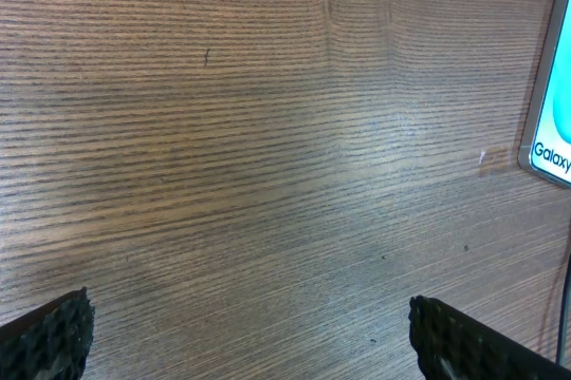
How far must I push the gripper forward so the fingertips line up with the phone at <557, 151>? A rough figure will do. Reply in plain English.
The forward distance from the fingertips along the gripper's pointing direction to the phone at <557, 151> is 14 cm.
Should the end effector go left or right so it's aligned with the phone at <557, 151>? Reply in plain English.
Relative to the end effector, the phone at <557, 151> falls on the right.
